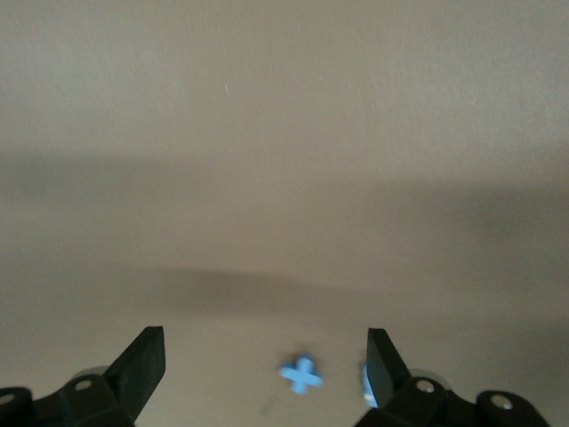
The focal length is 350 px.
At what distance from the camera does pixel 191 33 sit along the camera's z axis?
0.664ft

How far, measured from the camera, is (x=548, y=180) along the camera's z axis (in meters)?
0.22

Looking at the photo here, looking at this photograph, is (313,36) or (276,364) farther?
(276,364)

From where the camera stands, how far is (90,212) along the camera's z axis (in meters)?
0.23

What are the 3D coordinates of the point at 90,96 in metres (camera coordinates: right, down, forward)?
(-0.122, -0.075, 0.211)

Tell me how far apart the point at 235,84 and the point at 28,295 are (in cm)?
20.6

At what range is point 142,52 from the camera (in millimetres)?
205

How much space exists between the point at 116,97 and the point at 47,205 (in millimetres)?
87

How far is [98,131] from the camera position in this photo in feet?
0.71

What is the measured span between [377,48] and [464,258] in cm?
14.9

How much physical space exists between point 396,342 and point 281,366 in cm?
8.6

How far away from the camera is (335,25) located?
20.1cm

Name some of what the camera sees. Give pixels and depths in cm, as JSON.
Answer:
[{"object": "small blue cross-shaped letter", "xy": [301, 374], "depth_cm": 24.9}]

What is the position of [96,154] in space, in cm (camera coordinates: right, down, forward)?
(-12.2, -4.0, 21.9)

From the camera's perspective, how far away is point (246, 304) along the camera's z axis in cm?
24.4

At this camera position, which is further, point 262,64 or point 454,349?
point 454,349

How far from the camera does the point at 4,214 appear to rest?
229mm

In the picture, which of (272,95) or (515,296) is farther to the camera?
(515,296)
